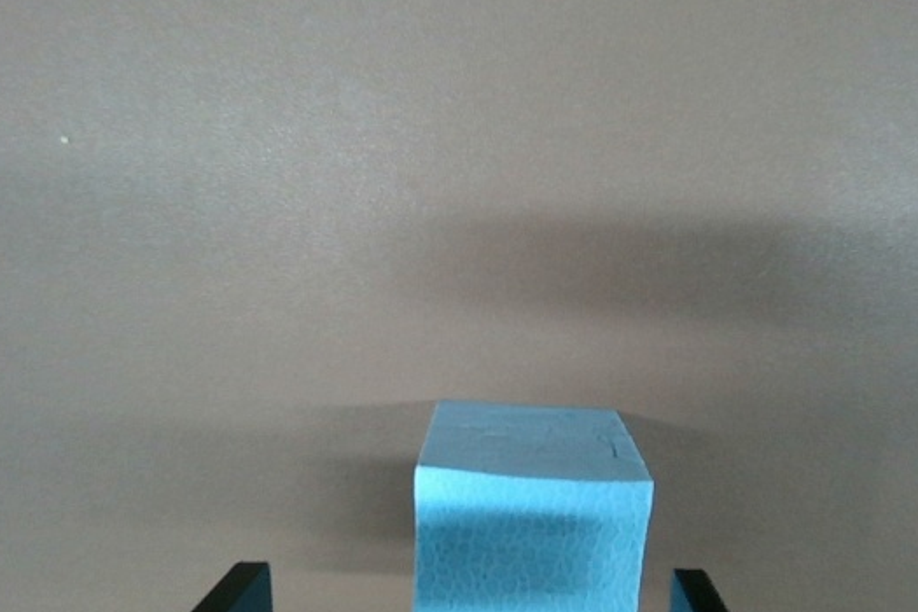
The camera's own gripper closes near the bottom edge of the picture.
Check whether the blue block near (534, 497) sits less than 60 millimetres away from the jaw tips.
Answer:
Yes.
